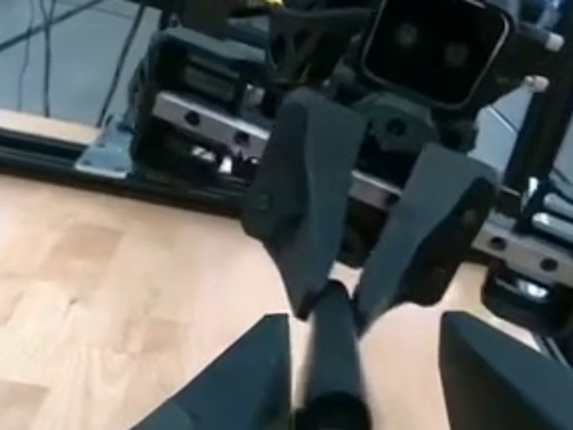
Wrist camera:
Figure out the depth difference between the point at 185,252 and the closer point at 308,260
I need it in m. No need to be exact. -> 0.41
Figure out whether the point at 230,306 or the point at 17,45 is nearer the camera. -> point at 230,306
Length of the straight line joining the point at 185,252 and the point at 230,306, in m? No need to be exact. -> 0.09
the depth at the point at 11,93, in m? No need to be exact. -> 3.22
Determine whether the point at 272,119 is located at a distance greater than 0.1 m from the camera. Answer yes or no. -> yes
